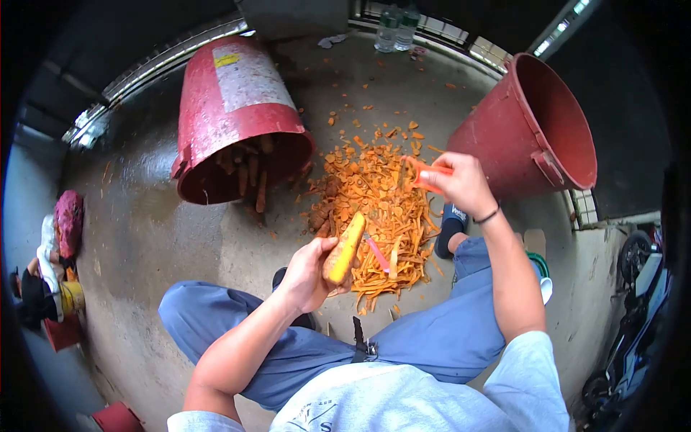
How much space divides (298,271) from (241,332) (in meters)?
0.13

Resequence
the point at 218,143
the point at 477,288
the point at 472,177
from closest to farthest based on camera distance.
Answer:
the point at 472,177, the point at 477,288, the point at 218,143

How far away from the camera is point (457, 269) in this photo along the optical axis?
0.54 metres

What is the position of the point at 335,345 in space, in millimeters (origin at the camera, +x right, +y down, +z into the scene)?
(-15, 273, 426)

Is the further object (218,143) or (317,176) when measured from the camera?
(317,176)

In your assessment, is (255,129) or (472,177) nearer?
(472,177)

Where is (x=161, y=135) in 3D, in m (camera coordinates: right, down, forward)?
(-1.027, -0.475, 0.868)

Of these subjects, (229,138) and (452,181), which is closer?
(452,181)

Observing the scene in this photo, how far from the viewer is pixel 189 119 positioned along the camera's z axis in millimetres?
458

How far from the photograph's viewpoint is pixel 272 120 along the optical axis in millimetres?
482

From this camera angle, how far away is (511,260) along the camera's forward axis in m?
0.26

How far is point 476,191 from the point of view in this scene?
284 millimetres

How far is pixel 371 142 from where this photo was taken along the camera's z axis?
0.83 meters

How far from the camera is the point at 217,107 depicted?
1.473 feet

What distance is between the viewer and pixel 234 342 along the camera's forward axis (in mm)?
258

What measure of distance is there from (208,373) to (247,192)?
657 millimetres

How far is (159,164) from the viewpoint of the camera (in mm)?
799

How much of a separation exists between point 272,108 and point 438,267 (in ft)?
2.61

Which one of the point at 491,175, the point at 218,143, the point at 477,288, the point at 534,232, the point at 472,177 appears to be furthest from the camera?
the point at 534,232

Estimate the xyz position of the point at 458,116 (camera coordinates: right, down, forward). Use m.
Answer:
(0.553, -0.493, 0.871)

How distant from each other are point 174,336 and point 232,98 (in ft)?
1.82

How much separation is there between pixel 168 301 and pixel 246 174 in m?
0.57

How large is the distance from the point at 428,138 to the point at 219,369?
1.00 meters
